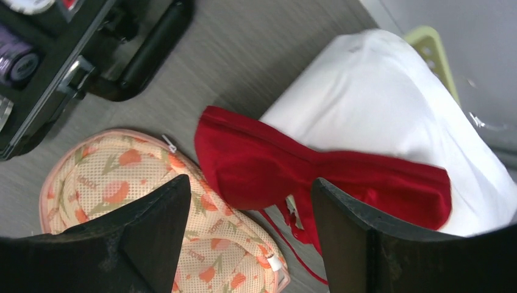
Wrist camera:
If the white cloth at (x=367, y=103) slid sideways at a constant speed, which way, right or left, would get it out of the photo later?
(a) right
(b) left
b
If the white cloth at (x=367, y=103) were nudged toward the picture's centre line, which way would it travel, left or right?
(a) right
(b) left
b
